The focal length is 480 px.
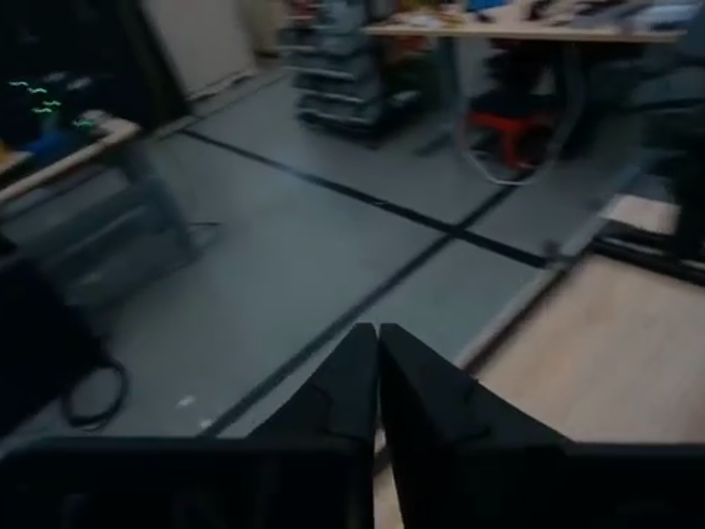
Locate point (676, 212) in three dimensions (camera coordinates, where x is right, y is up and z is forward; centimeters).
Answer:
(30.6, 4.9, 45.6)

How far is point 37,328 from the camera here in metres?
2.22

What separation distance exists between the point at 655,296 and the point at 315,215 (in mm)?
2532

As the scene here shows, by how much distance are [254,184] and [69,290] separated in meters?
1.56

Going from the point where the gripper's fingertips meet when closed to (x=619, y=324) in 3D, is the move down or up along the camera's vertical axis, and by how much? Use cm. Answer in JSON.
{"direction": "down", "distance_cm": 7.0}

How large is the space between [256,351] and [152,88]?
147.12 inches

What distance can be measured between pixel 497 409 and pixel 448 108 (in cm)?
360.8

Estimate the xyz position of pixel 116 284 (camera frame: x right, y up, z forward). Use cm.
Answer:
(-145.1, -12.2, 287.1)

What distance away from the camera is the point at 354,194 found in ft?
10.62

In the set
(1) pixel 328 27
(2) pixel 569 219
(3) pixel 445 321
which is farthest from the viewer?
(1) pixel 328 27

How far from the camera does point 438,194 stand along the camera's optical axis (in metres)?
2.98

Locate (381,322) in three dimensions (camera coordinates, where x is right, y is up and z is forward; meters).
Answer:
(0.130, -0.268, 2.201)

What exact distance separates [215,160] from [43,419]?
2.73m

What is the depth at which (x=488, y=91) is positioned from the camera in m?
3.10

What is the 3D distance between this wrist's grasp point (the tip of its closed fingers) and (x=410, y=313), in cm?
211.3

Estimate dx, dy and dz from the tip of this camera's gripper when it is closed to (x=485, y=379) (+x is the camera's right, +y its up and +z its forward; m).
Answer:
(0.190, -0.151, 0.600)

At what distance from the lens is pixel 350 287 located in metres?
2.47

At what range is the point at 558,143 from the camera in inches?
115.17

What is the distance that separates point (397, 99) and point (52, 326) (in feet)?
9.48

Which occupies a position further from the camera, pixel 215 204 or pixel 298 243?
pixel 215 204

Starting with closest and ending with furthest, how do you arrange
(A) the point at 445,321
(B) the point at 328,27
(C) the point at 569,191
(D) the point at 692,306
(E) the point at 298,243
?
(D) the point at 692,306 → (A) the point at 445,321 → (C) the point at 569,191 → (E) the point at 298,243 → (B) the point at 328,27

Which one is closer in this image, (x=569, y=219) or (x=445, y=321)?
(x=445, y=321)

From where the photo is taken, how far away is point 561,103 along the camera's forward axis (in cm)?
294.3

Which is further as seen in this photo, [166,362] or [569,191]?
[569,191]

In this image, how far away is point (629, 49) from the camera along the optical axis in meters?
2.35

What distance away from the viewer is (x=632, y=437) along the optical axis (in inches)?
23.34

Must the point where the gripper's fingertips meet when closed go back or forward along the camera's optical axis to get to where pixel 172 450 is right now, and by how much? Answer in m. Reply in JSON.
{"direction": "back", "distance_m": 0.074}
